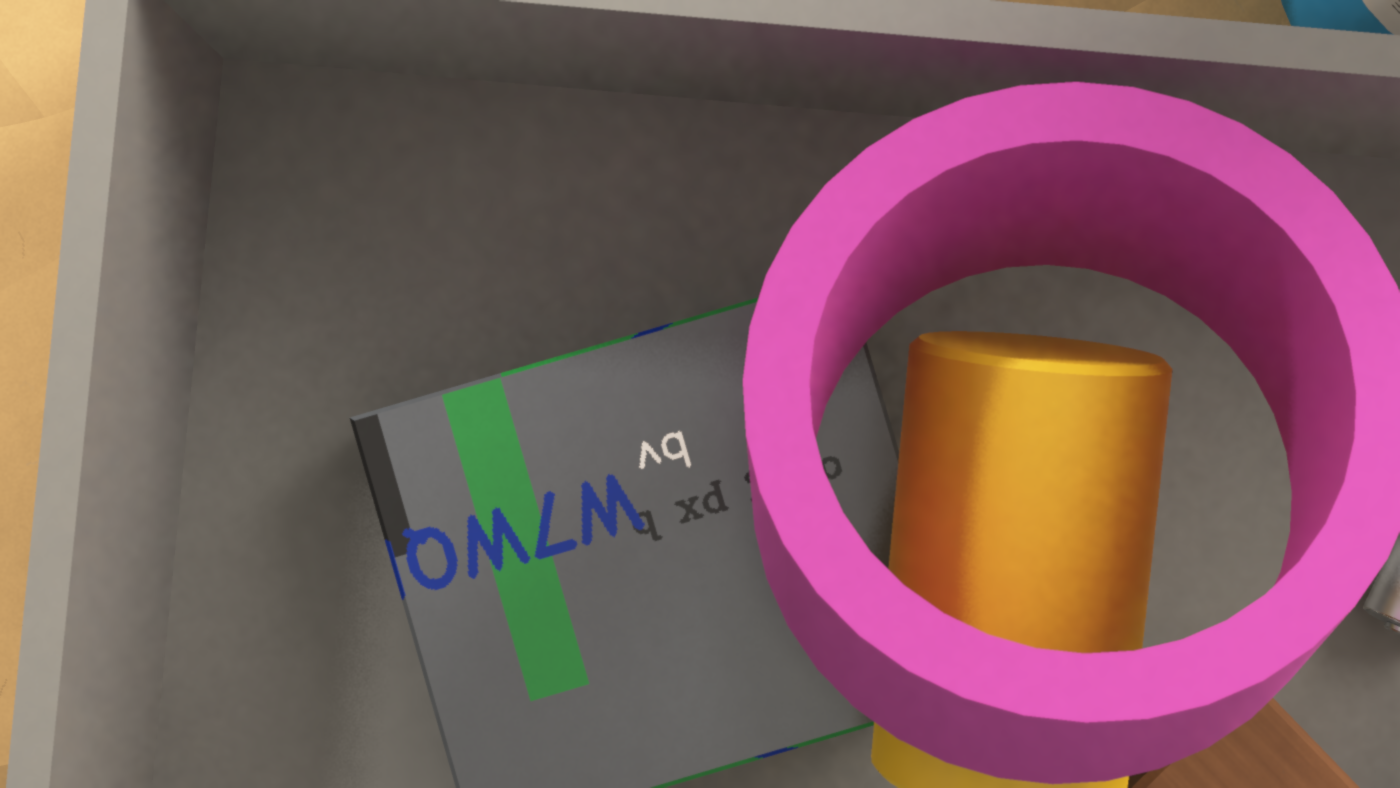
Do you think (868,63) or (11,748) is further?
(868,63)

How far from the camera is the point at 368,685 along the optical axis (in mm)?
437

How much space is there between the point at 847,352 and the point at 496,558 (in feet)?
0.244

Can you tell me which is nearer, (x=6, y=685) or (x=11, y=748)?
(x=11, y=748)

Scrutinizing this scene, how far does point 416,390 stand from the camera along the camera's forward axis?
17.31 inches

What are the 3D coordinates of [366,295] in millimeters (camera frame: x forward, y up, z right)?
(441, 18, -61)

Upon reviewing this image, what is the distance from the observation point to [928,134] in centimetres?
34.9

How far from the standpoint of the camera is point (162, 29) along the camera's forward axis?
394mm

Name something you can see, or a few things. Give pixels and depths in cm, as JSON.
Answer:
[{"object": "box", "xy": [611, 560], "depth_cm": 41.1}]

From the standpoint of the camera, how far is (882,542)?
0.412m

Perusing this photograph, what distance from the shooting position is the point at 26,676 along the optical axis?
365 mm

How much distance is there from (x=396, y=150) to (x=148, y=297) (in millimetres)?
62

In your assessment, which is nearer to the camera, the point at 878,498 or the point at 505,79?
the point at 878,498

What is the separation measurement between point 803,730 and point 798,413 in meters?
0.092

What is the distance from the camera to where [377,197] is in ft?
1.449

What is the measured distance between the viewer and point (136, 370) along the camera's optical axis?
1.302ft

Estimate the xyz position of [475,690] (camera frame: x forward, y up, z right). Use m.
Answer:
(0.410, -0.051, -0.038)

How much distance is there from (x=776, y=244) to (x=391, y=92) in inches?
3.01
